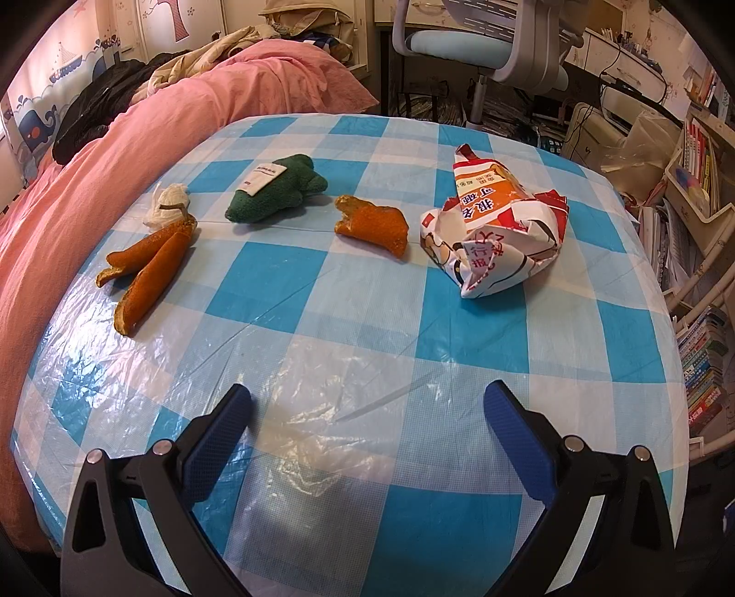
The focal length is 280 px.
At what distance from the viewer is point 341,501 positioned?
8.8 cm

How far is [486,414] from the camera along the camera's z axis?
10.4 cm

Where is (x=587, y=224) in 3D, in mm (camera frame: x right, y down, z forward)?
(181, -70, 173)

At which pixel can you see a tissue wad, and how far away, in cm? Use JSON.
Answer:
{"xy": [168, 205], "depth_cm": 17.7}

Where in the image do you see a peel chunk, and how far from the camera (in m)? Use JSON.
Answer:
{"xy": [373, 224], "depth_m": 0.146}

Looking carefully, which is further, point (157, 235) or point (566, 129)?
point (566, 129)

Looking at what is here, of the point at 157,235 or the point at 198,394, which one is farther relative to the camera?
the point at 157,235

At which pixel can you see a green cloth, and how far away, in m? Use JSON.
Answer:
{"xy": [276, 188], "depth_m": 0.162}

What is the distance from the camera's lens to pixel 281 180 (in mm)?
163

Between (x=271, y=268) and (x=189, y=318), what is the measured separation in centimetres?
5.5

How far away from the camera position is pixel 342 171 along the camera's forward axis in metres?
0.207

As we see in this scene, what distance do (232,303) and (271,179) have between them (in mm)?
84

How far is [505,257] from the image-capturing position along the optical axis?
105 millimetres

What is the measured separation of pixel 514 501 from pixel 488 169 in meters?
0.204

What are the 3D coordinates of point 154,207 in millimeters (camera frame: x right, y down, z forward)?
(-176, -84, 173)

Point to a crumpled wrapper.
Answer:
(496, 225)

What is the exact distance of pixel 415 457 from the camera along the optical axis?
9.8 cm

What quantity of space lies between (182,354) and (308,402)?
73 millimetres

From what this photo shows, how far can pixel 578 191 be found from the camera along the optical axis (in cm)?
19.8

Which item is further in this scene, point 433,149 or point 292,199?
point 433,149

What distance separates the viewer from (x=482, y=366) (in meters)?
0.118
